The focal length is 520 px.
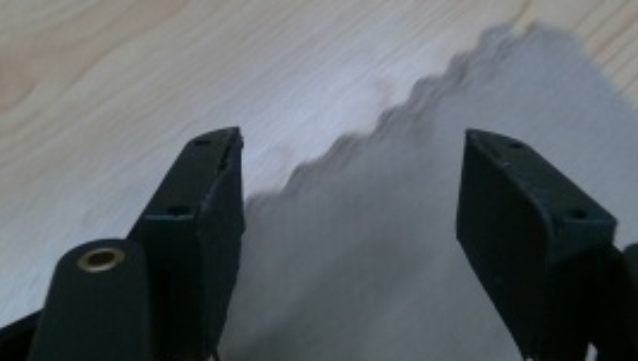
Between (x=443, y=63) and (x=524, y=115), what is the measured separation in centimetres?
2.6

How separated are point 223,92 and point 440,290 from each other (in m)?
0.073

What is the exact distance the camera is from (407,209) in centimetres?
12.9

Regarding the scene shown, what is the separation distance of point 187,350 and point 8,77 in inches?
3.79

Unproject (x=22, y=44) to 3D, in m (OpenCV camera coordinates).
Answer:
(-0.080, -0.037, 0.134)

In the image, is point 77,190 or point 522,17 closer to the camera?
point 77,190

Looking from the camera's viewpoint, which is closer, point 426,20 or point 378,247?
point 378,247

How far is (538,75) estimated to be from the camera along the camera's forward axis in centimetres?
14.7

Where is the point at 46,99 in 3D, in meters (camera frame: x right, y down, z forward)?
(-0.070, -0.021, 0.129)

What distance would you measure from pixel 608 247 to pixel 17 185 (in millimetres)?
121

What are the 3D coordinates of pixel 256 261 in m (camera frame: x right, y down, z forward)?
(-0.014, 0.019, 0.121)

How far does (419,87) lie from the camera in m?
0.141

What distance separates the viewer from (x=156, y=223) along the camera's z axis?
2.80 inches

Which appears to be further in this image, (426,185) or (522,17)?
(522,17)

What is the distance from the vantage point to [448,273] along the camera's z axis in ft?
0.407

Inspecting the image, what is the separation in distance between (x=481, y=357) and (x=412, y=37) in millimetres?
85

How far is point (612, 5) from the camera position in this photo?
0.159 meters

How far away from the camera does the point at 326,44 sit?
144mm

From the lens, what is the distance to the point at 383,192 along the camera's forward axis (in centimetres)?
13.0

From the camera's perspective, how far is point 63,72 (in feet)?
0.434

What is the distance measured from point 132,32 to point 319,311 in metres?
0.089
